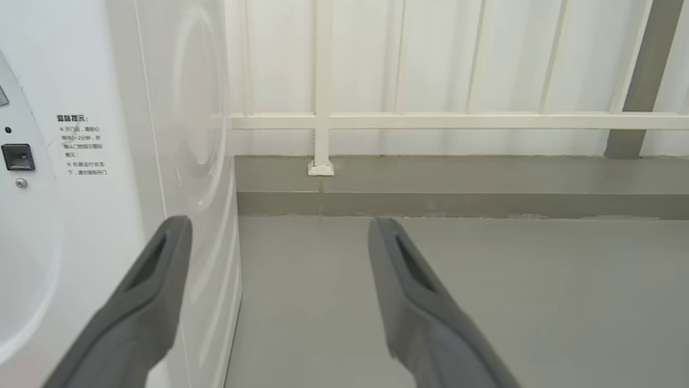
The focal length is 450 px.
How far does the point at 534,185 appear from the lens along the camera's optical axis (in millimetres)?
1189

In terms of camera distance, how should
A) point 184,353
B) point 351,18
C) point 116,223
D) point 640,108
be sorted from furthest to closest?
point 640,108, point 351,18, point 184,353, point 116,223

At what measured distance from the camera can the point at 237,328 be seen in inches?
30.21

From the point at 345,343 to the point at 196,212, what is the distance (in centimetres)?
40.8

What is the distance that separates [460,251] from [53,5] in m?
0.917

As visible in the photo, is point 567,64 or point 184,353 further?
point 567,64

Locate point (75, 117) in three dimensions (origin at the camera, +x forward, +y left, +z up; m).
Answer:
(0.271, 0.180, 0.051)

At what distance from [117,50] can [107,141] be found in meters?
0.062

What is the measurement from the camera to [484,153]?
1.340 m

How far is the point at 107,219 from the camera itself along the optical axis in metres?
0.307

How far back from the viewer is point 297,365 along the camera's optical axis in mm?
713

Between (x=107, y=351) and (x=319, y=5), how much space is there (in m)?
0.998

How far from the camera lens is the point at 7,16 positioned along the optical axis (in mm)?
238

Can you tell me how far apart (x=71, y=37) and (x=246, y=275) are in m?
0.700

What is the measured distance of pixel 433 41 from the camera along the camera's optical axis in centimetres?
114.6

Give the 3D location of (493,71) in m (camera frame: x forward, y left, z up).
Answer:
(1.205, -0.374, 0.316)

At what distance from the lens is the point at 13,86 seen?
10.74 inches

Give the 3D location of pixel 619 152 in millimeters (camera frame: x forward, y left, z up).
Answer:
(1393, -762, 121)

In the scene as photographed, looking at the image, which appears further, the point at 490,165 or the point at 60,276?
the point at 490,165

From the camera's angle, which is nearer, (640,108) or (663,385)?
(663,385)

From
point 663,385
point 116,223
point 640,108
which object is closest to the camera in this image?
point 116,223

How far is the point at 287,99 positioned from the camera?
3.727 ft

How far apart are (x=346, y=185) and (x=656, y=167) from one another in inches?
32.27
